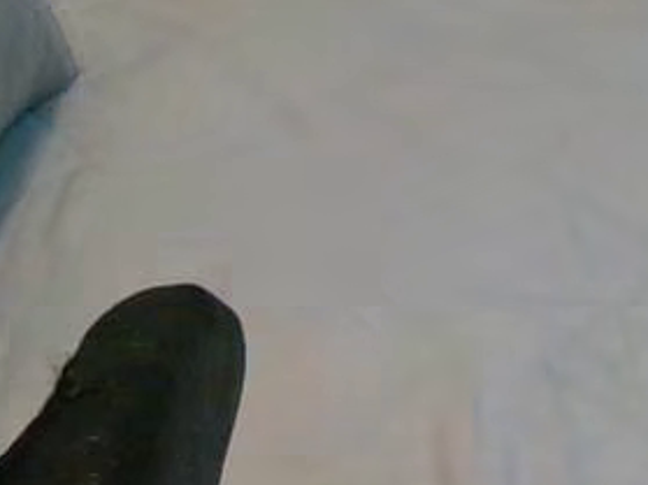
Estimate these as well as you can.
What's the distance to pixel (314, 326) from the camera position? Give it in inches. 15.3 in
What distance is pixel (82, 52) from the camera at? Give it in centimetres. 60.4 cm
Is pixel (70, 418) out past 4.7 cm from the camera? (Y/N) Y
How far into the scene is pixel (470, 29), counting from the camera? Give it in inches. 22.3 in
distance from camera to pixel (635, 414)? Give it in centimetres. 33.3 cm
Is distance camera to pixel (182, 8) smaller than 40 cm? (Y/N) N
